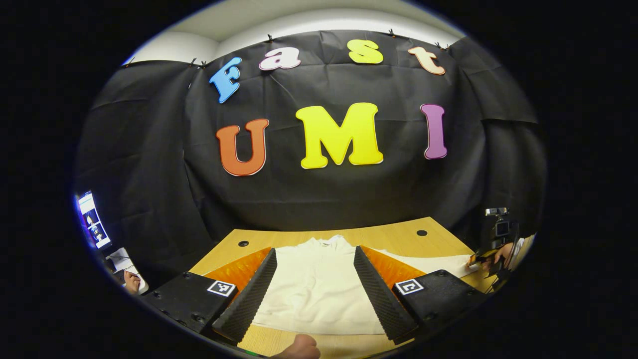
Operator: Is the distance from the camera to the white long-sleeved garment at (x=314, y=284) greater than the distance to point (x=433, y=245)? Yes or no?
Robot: No
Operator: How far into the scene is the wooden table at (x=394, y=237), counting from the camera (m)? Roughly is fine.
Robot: Roughly 0.60 metres from the viewpoint.
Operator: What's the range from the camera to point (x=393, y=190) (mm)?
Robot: The camera is 653 millimetres from point (x=393, y=190).
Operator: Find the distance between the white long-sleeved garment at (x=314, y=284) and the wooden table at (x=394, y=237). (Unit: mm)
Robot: approx 405 millimetres
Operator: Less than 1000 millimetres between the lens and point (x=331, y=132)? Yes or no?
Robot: Yes
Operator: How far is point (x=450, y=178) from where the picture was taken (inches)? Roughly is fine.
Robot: Somewhere near 23 inches.
